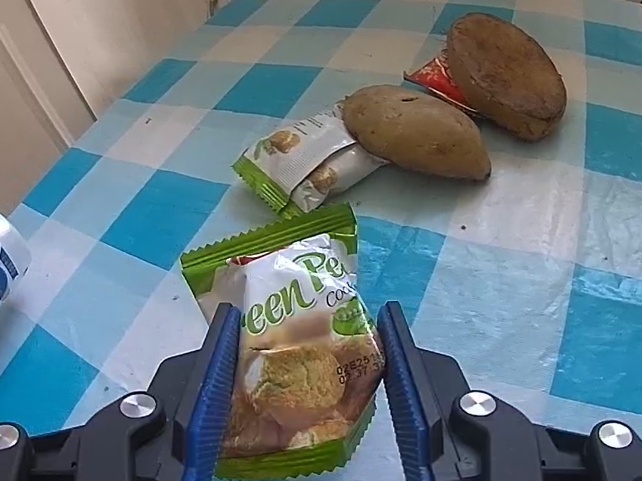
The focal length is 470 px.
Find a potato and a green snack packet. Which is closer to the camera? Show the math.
Potato: pixel (406, 127), depth: about 19.9 cm
Green snack packet: pixel (309, 366), depth: about 10.7 cm
Compare the depths: 10.7 < 19.9
Closer to the camera: green snack packet
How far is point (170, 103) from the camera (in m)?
0.314
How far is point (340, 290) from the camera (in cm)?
11.9
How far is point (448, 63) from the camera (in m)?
0.238
